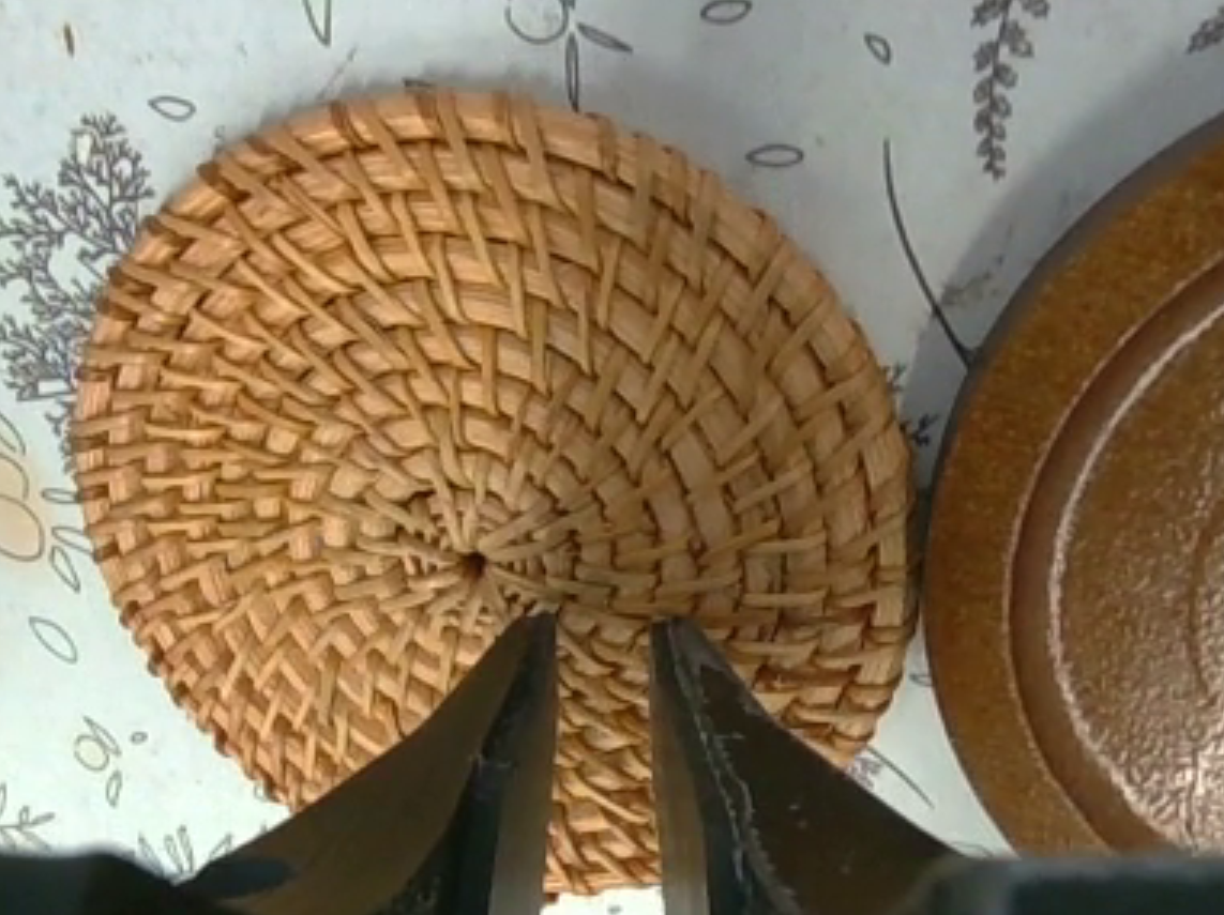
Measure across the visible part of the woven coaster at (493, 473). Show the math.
Real size ≈ 10.4 cm
Edges: (90, 336), (911, 626)
Apparent size = sqrt((911 - 90)^2 + (626 - 336)^2) = 871 px
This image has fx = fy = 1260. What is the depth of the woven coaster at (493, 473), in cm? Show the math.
Distance from the camera = focal length * real size / apparent size = 1260 * 10.4 / 871 = 15.0 cm
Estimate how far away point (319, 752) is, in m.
0.170
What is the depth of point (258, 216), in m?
0.142
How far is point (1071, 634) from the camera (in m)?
0.136
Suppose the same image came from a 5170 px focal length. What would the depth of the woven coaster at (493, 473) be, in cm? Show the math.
Distance from the camera = focal length * real size / apparent size = 5170 * 10.4 / 871 = 61.7 cm
